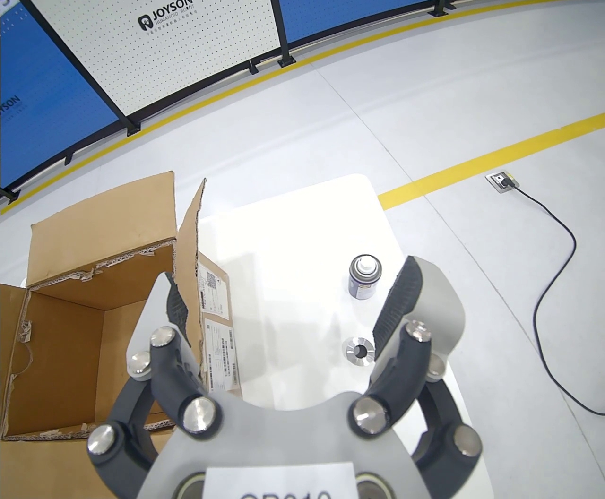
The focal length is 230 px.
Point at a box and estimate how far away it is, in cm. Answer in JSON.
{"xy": [94, 293], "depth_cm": 40.6}
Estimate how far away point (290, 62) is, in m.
1.88
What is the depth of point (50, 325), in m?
0.38
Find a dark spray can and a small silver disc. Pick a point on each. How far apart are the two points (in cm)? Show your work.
Dark spray can: at (363, 279), depth ≈ 31.1 cm
Small silver disc: at (359, 350), depth ≈ 32.0 cm
Difference across the image ≈ 10.0 cm
Depth difference = 32.0 - 31.1 = 0.9 cm
Distance = sqrt(difference across the image^2 + depth difference^2) = sqrt(10.0^2 + 0.9^2) = 10.0 cm
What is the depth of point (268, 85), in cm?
179.9
